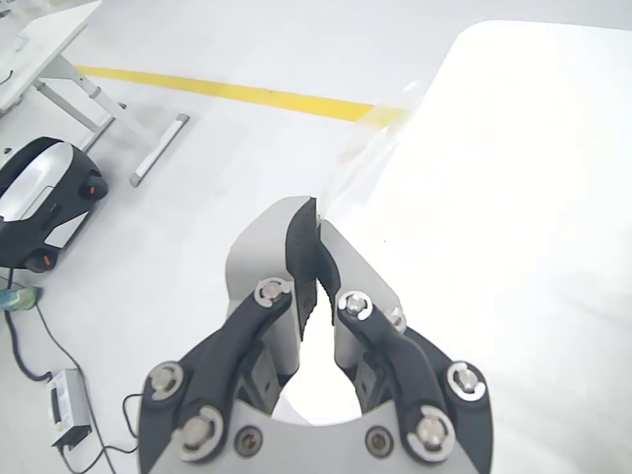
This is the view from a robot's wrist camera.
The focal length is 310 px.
Need to know how long the power brick is before moving on.
It's about 11.0 inches long.

